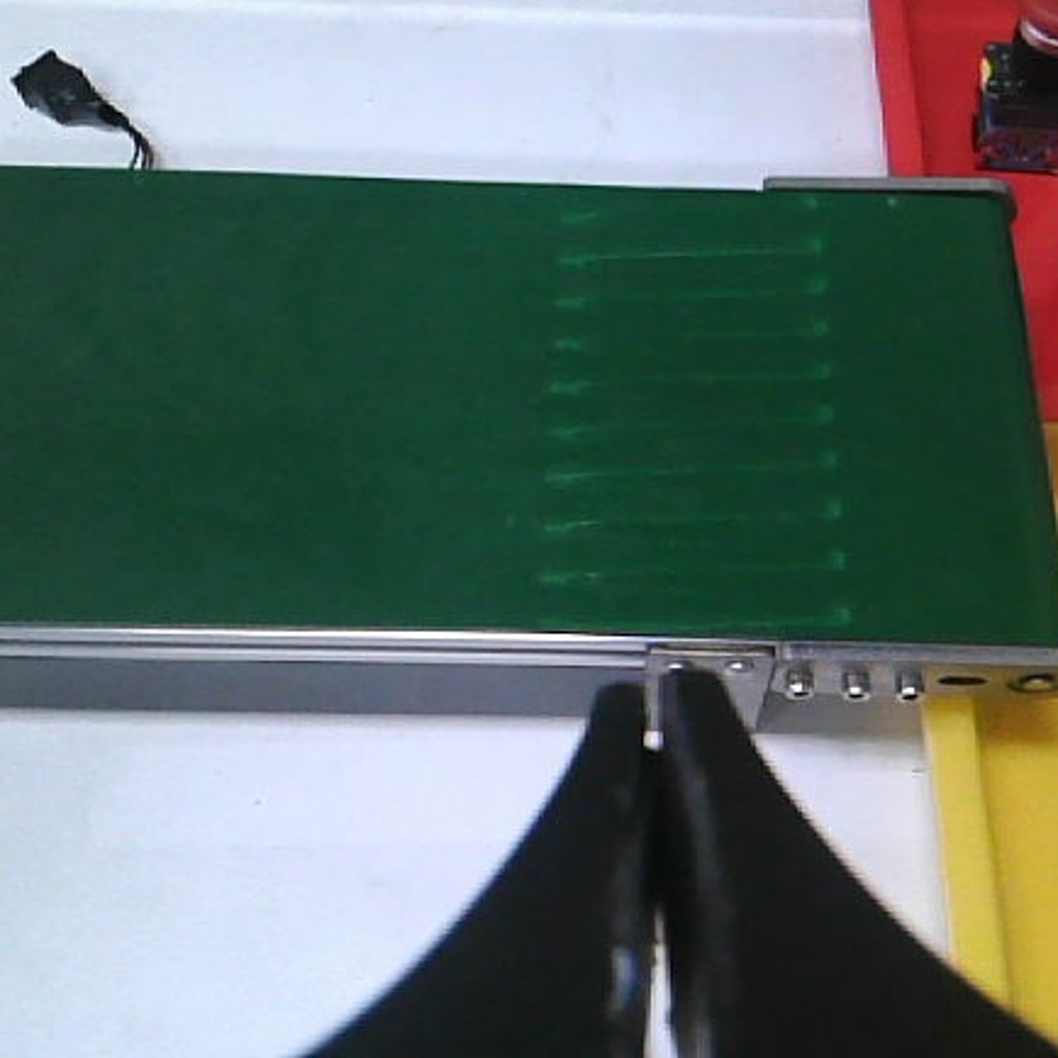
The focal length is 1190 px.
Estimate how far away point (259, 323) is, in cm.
34.5
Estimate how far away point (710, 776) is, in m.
0.093
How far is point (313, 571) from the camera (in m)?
0.309
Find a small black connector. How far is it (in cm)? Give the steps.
Location: (54, 88)
Edge pixels: (26, 68), (155, 155)
Span in pixels = √((155 - 26)² + (155 - 68)²) = 156 px
Actual span ≈ 6.2 cm
Depth = focal length × actual span / span in pixels = 1190 × 6.2 / 156 = 47.3 cm
